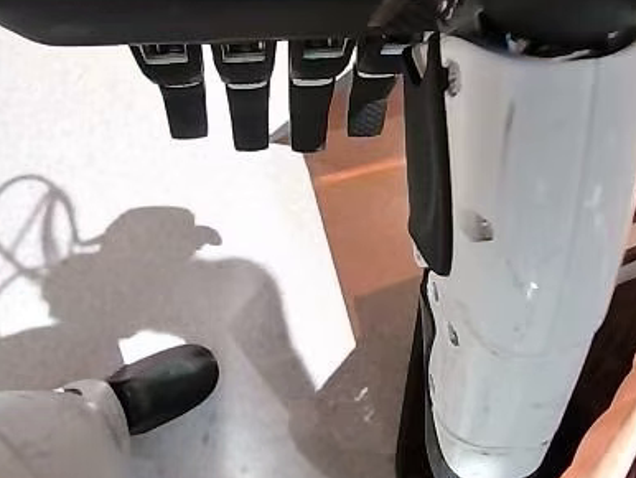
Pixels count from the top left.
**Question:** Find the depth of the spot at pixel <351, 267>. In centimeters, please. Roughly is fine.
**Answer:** That's 62 cm.

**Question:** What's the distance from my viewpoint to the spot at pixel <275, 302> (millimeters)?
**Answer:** The spot at pixel <275, 302> sits about 582 mm away.

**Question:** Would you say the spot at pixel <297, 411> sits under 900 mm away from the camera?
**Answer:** Yes.

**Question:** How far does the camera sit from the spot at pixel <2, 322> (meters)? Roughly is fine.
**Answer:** Its depth is about 0.49 m.

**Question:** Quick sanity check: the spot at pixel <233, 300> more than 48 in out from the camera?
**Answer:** No.

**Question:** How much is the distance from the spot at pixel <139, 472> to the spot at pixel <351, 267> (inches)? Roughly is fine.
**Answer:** About 12 in apart.

